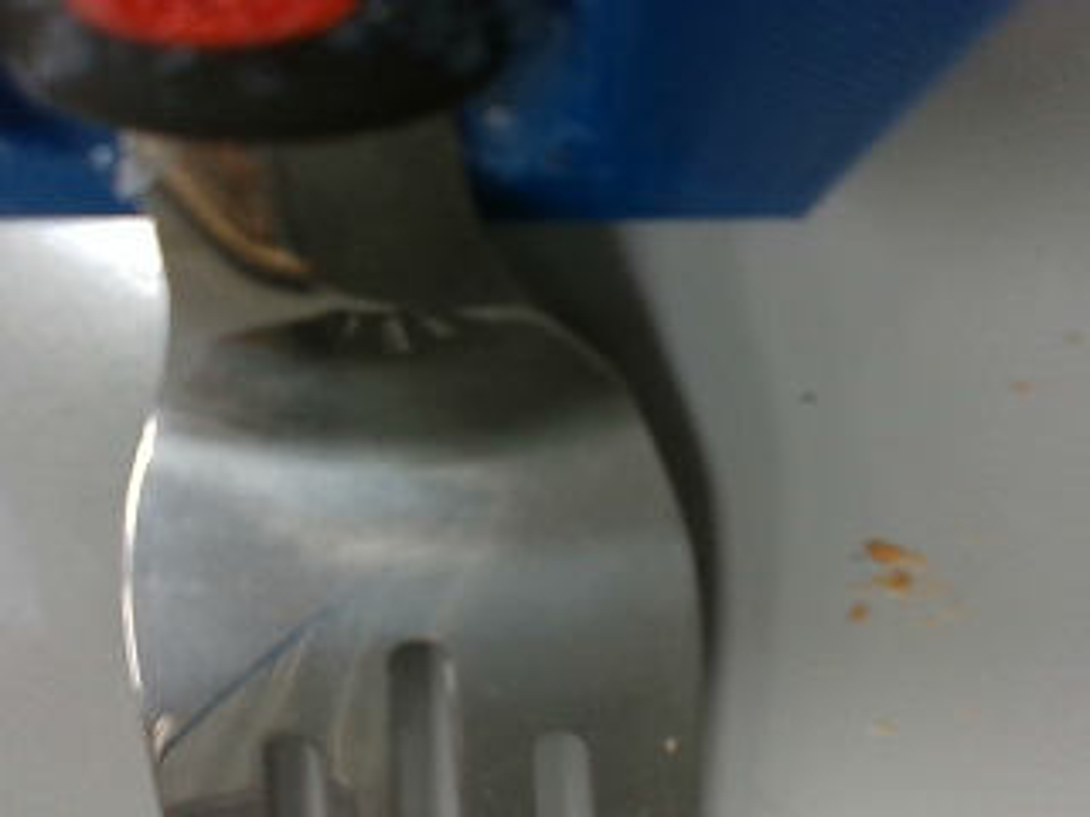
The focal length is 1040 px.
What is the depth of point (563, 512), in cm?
8.0
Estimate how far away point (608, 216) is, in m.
0.075
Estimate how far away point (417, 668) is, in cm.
8.3
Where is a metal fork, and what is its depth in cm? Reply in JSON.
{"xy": [410, 587], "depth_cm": 8.1}
